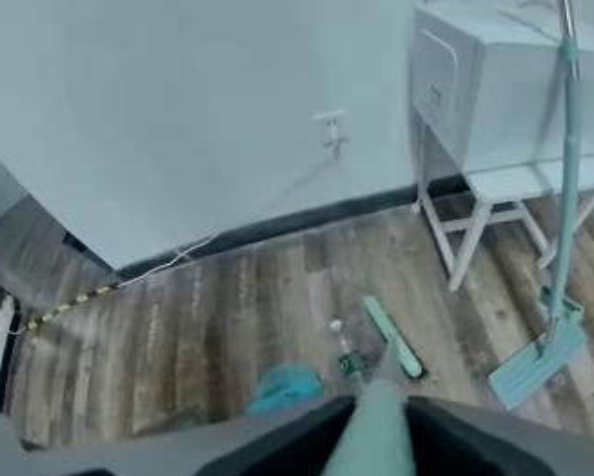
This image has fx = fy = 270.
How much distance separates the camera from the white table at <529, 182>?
40.8 centimeters.
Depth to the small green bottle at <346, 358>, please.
68.0 centimeters.
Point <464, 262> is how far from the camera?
61.4 centimeters.
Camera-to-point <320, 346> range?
78.4 centimeters.
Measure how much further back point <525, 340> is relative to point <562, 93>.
27.4 centimeters.
